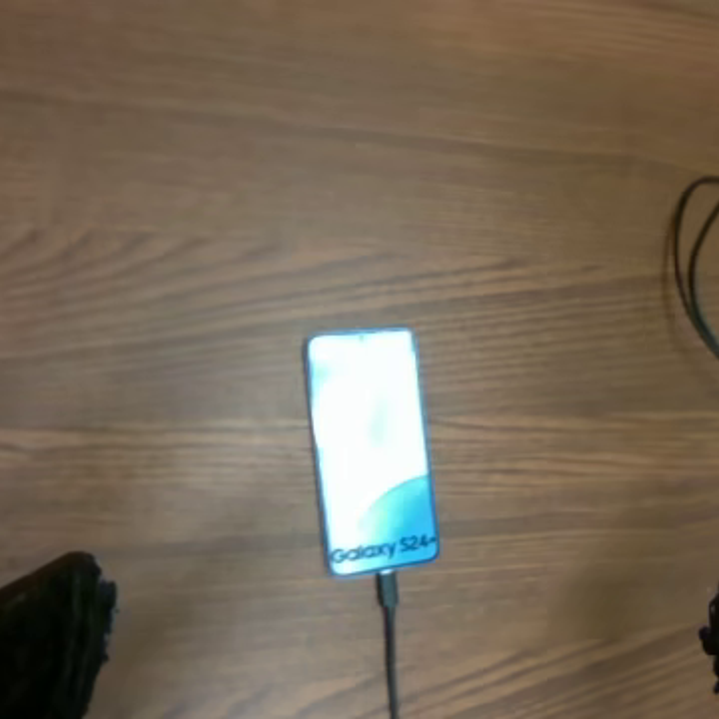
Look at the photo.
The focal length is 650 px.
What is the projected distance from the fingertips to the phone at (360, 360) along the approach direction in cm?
32.4 cm
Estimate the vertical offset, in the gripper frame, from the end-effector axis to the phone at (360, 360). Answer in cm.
down 12.1 cm
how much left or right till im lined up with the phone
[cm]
left 4.1 cm
